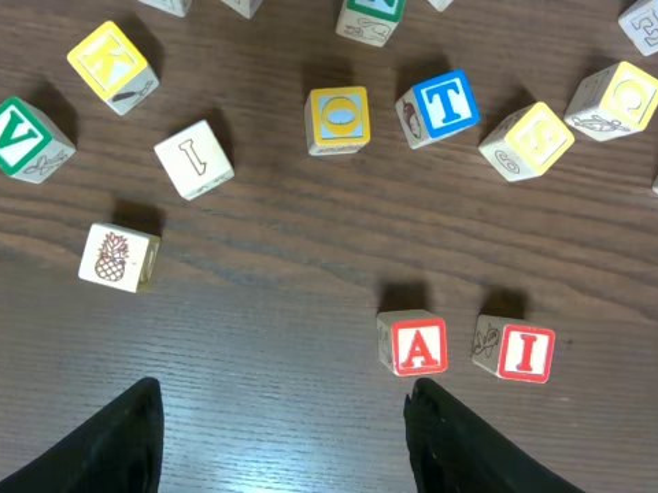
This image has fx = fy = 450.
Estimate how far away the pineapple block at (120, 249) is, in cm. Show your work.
Physical size ~ 3.1 cm
Opposite edges: (111, 287), (126, 229)
Apparent size = sqrt((126 - 111)**2 + (287 - 229)**2) = 60 px
Distance = focal length * physical size / apparent size = 450 * 3.1 / 60 = 23.2 cm
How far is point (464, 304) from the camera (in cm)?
27.0
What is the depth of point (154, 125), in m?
0.26
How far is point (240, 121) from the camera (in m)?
0.26
